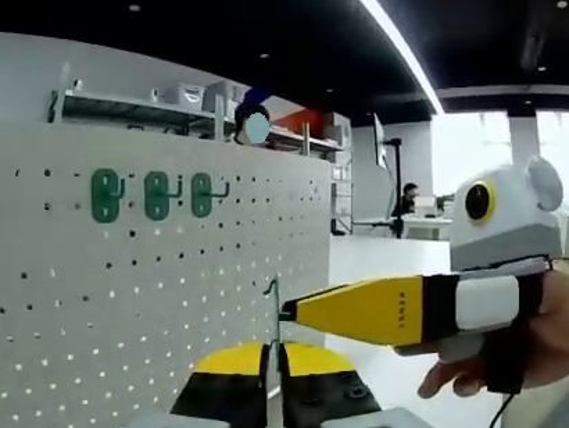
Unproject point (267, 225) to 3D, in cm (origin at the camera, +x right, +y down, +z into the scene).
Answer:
(-2.2, 1.5, 37.5)

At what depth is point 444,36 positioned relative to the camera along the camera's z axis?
2.71 meters

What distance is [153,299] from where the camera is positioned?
250 millimetres

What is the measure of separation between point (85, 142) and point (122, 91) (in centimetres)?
282.5

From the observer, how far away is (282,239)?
40.2 centimetres

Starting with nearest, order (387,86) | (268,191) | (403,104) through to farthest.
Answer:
1. (268,191)
2. (387,86)
3. (403,104)

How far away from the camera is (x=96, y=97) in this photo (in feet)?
5.75

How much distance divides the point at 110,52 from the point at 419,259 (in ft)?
10.11

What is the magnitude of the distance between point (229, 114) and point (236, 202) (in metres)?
2.67

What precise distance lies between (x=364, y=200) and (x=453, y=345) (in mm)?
5349

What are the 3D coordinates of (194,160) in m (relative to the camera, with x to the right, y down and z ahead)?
(-0.089, -0.053, 0.282)

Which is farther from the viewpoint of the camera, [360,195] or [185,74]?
[360,195]

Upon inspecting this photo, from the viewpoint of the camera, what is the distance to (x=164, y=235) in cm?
25.9

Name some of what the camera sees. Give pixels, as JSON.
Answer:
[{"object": "thin metal hook", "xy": [276, 310]}]

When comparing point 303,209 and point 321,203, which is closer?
point 303,209

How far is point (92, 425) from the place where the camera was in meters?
0.18

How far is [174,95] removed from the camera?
247.7 centimetres

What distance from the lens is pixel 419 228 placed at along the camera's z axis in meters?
3.46
